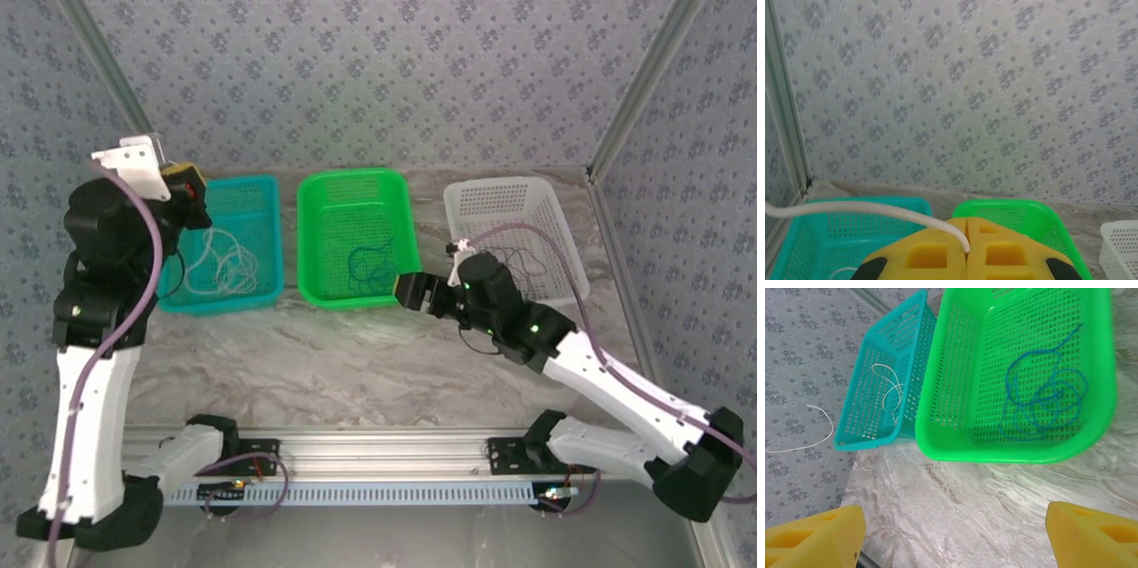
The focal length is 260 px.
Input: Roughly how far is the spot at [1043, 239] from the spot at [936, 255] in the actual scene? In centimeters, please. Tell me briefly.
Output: About 62.0 centimeters apart.
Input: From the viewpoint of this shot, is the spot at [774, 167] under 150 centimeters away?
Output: yep
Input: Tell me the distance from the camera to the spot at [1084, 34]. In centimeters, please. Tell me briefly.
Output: It's 51.3 centimeters away.
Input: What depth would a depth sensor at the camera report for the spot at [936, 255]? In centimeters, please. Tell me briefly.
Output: About 7.2 centimeters.
